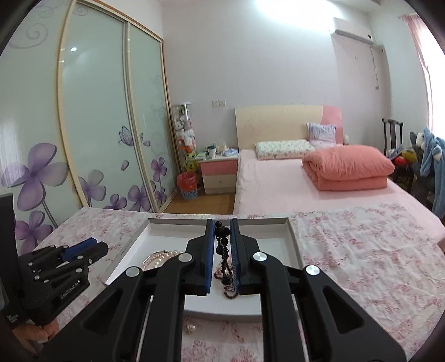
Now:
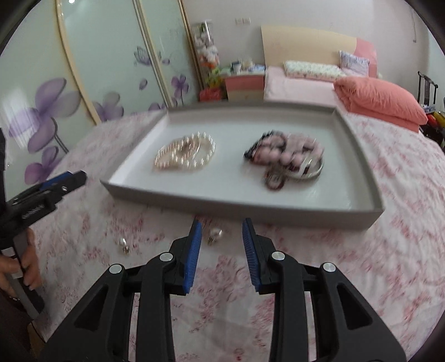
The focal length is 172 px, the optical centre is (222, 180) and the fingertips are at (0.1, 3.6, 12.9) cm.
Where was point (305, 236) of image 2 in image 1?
[253, 327]
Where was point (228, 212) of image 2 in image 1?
[197, 315]
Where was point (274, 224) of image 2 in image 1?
[230, 321]
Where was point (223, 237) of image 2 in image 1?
[195, 330]
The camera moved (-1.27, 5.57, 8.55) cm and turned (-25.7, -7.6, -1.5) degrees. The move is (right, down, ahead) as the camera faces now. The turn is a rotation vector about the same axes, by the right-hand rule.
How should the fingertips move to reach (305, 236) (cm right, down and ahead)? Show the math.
In image 1: (253, 327)
Lens distortion: too large to triangulate
Estimated depth ≈ 13.6 cm
Right of the camera ≈ 7.5 cm
Down from the camera ≈ 5.1 cm
From the fingertips = (right, down, depth) - fingertips = (7.5, 5.1, 13.6) - (0.1, 3.6, 12.9) = (7.4, 1.5, 0.7) cm
Between the fingers? no
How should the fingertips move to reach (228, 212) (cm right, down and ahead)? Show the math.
In image 1: (197, 315)
Lens distortion: too large to triangulate
Estimated depth ≈ 14.6 cm
Right of the camera = (x - centre x) * depth / focal length = (228 - 222) * 14.6 / 172 = 0.5 cm
Down from the camera = (y - centre y) * depth / focal length = (212 - 180) * 14.6 / 172 = 2.7 cm
From the fingertips = (right, down, depth) - fingertips = (0.5, 2.7, 14.6) - (0.1, 3.6, 12.9) = (0.4, -0.9, 1.7) cm
Between the fingers? no
